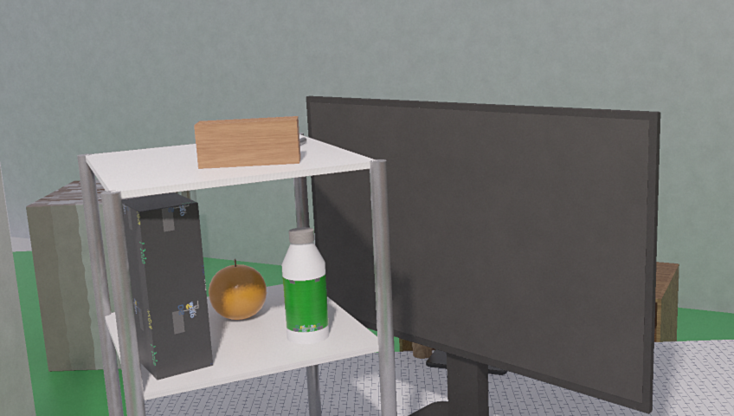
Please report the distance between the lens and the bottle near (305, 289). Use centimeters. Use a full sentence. The distance between the lens and the bottle near (305, 289) is 101.3 cm.
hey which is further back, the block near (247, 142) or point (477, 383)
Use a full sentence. Out of the block near (247, 142) and point (477, 383), the one further from the camera is point (477, 383).
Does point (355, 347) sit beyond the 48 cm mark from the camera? yes
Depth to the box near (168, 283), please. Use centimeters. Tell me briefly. The depth at the box near (168, 283) is 93.1 cm.
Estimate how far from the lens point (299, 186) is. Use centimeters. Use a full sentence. From the look of it, point (299, 186) is 123.8 cm from the camera.
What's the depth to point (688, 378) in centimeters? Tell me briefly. The distance between the lens and point (688, 378) is 141.3 cm.
